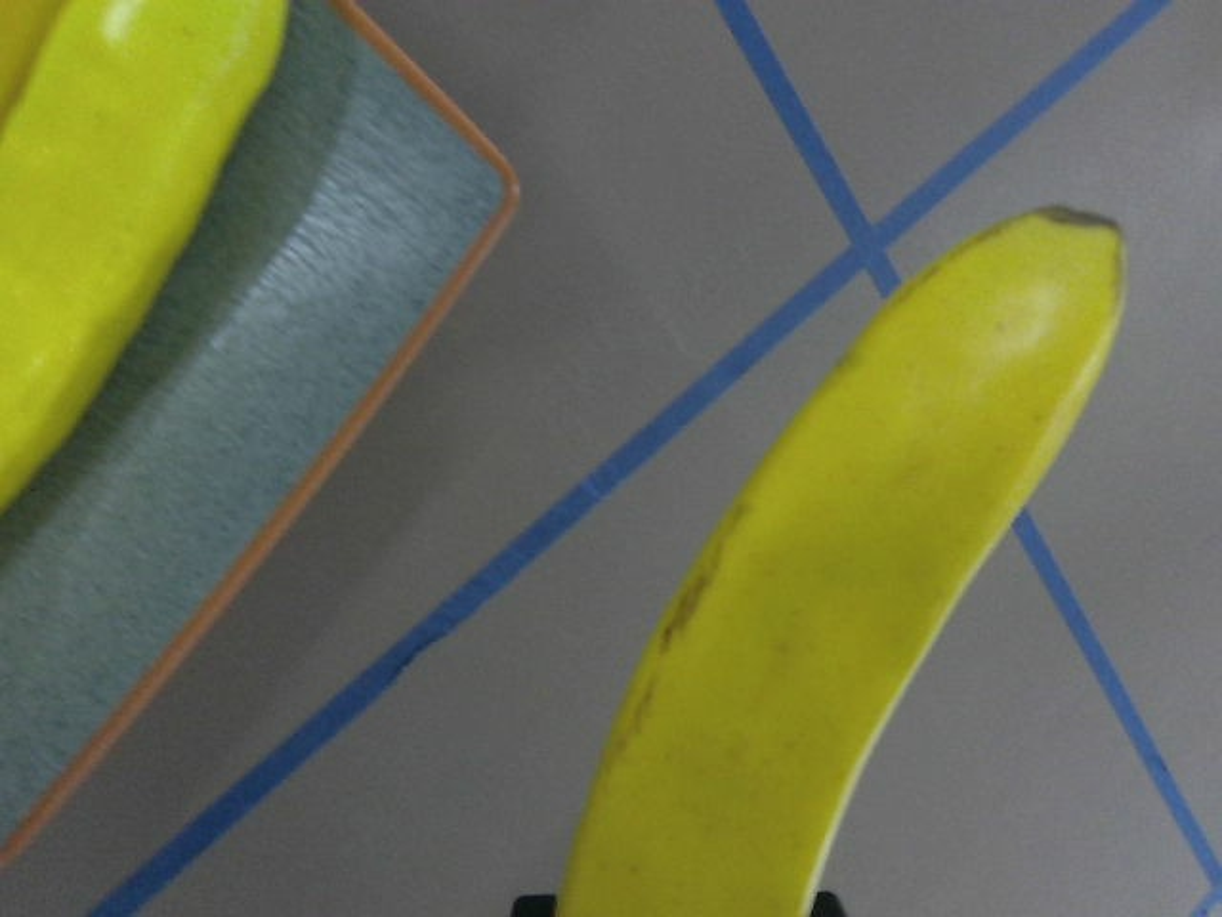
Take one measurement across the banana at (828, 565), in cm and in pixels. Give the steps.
Real size ≈ 3.0 cm
Edges: (729, 511), (940, 626)
Size in pixels = sqrt((940 - 729)^2 + (626 - 511)^2) = 240 px
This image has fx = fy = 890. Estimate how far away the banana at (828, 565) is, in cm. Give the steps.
Distance = focal length * real size / size in pixels = 890 * 3.0 / 240 = 11.1 cm
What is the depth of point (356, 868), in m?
0.304
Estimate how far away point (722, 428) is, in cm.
32.3
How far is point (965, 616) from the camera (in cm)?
38.0
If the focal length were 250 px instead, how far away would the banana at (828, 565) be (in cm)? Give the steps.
Distance = focal length * real size / size in pixels = 250 * 3.0 / 240 = 3.1 cm
